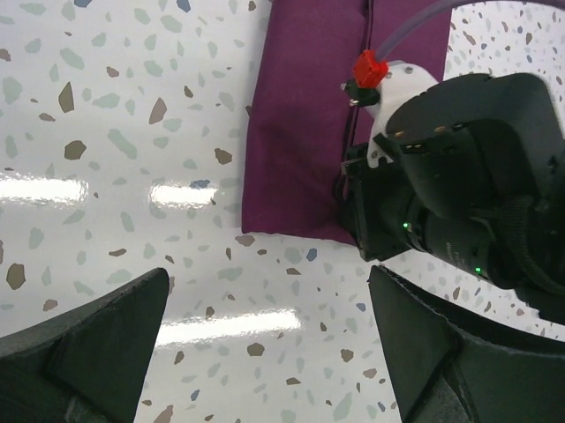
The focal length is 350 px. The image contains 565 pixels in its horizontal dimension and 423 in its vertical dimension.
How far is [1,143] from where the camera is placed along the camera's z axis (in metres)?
0.273

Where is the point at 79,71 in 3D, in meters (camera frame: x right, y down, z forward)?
(-0.183, -0.125, 0.298)

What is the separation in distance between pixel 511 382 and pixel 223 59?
0.367 meters

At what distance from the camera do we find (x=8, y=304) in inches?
10.61

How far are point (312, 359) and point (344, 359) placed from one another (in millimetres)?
45

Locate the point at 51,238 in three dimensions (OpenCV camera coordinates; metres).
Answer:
(-0.197, 0.020, 0.284)

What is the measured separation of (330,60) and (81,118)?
0.252m

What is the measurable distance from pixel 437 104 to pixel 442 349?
4.90 inches

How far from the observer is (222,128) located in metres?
0.351

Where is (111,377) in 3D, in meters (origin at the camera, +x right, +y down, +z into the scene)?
(-0.051, 0.047, 0.098)

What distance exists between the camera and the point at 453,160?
164 mm

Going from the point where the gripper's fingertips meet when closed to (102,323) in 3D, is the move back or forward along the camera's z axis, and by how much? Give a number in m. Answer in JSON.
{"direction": "back", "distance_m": 0.055}

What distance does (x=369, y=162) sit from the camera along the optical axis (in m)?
0.268

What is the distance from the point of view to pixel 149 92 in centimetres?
32.2

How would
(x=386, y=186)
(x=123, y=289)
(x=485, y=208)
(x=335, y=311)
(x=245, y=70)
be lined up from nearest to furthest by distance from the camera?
(x=123, y=289) < (x=485, y=208) < (x=386, y=186) < (x=245, y=70) < (x=335, y=311)

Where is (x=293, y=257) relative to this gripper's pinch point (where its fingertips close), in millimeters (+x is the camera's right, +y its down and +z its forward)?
(14, 23, 231)

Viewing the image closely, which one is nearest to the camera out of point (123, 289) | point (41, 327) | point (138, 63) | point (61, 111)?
point (41, 327)

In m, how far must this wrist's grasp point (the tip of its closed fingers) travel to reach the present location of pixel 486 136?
0.112

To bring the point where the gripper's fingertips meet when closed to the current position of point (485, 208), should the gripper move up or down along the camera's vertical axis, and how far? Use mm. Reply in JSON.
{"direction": "up", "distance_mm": 27}

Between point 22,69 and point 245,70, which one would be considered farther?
point 245,70

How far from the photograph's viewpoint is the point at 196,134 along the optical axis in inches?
13.36

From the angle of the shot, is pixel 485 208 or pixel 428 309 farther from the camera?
pixel 485 208

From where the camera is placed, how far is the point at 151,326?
0.418 ft

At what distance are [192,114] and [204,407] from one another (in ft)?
0.941

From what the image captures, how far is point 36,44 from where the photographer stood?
286 mm

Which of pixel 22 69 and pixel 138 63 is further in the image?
pixel 138 63

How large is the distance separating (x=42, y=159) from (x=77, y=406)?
0.271 m
